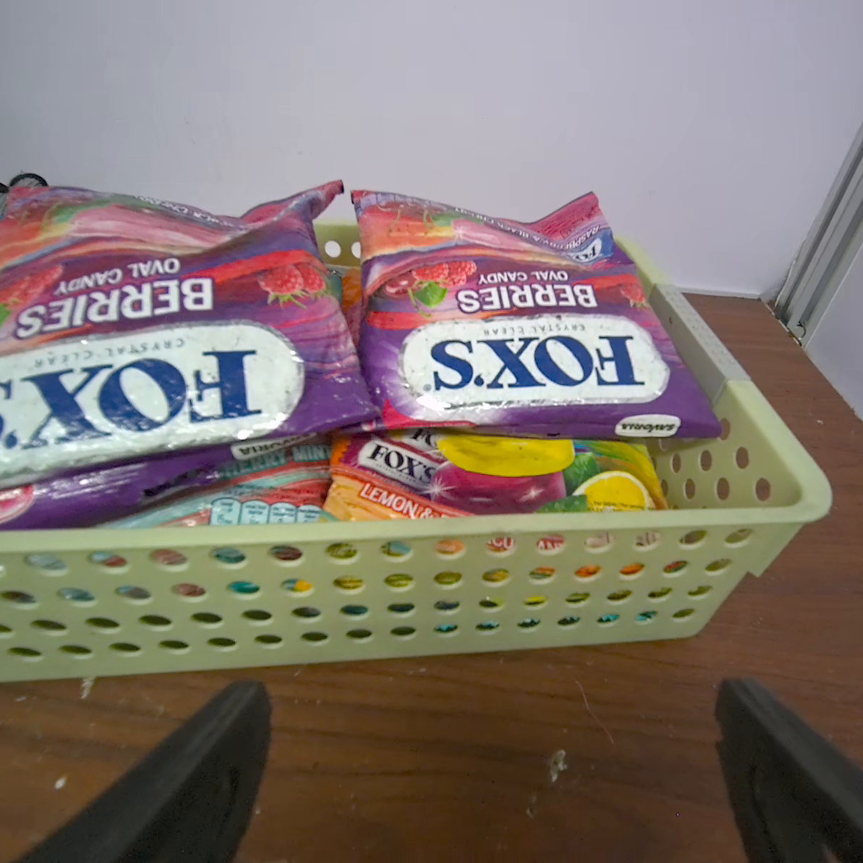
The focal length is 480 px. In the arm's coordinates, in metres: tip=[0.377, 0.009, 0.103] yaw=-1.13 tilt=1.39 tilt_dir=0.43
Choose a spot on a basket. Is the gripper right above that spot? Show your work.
Basket: at (17, 603)
Going straight down, the gripper lands at: (463, 853)
Gap right in the picture: about -0.132 m
Gap up in the picture: about 0.038 m
Picture right, in the arm's axes = (cos(yaw), sin(yaw)) = (cos(-1.13), sin(-1.13)) = (0.427, -0.904)
Picture up, in the arm's axes = (-sin(yaw), cos(yaw)) = (0.904, 0.427)
Move = gap right * picture right + gap up * picture up = -0.132 * (0.427, -0.904) + 0.038 * (0.904, 0.427) = (-0.022, 0.136) m
Goal = tip + move = (0.377, 0.009) + (-0.022, 0.136) = (0.355, 0.145) m
Length of the move = sqrt((-0.022)^2 + 0.136^2) = 0.138 m
Lined up (within 0.02 m)? 0.138 >= 0.02, so no
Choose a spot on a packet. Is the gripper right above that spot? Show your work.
Packet: at (147, 331)
Going straight down, the gripper lands at: (463, 853)
Gap right in the picture: about -0.108 m
Gap up in the picture: about 0.099 m
Picture right, in the arm's axes = (cos(yaw), sin(yaw)) = (cos(-1.13), sin(-1.13)) = (0.427, -0.904)
Picture up, in the arm's axes = (-sin(yaw), cos(yaw)) = (0.904, 0.427)
Move = gap right * picture right + gap up * picture up = -0.108 * (0.427, -0.904) + 0.099 * (0.904, 0.427) = (0.043, 0.140) m
Goal = tip + move = (0.377, 0.009) + (0.043, 0.140) = (0.420, 0.149) m
Length of the move = sqrt(0.043^2 + 0.140^2) = 0.146 m
Lined up (within 0.02 m)? 0.146 >= 0.02, so no
